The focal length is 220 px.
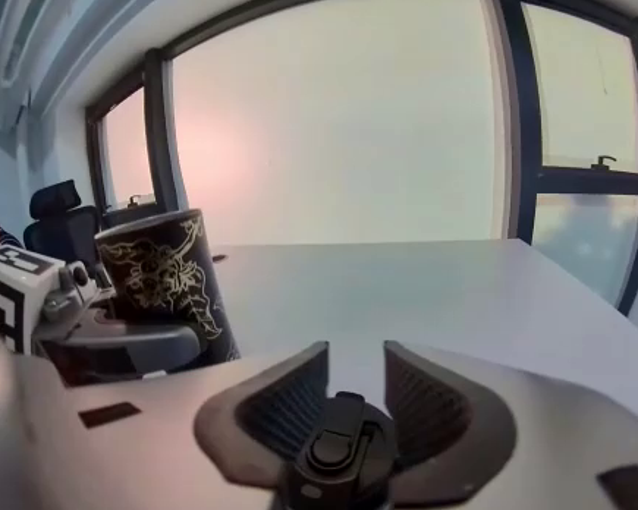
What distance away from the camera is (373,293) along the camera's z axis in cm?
36.0

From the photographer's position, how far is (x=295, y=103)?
81.9 centimetres

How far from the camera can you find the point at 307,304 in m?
0.364

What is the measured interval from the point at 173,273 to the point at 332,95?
0.917 m

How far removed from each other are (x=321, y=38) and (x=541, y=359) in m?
1.172

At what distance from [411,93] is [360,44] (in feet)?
0.975

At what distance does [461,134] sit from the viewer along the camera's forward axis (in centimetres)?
66.9

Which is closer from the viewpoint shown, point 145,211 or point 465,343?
point 465,343

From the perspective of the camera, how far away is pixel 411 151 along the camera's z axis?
0.755 meters

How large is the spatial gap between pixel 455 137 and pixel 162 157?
1.437 metres

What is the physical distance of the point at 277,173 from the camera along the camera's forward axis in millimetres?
954

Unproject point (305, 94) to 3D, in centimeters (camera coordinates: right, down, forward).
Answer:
(-7.1, -66.4, 79.4)

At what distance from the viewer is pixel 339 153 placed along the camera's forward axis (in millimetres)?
843

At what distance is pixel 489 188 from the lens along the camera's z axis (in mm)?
704

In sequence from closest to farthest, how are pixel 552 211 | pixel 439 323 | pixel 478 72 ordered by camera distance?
pixel 439 323 < pixel 478 72 < pixel 552 211

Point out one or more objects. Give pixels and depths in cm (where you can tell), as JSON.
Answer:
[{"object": "lid", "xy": [341, 455]}, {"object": "cup", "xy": [162, 270], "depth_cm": 13.3}]

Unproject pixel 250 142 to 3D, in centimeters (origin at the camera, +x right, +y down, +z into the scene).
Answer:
(-32.8, -50.9, 94.1)

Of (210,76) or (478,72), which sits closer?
(478,72)
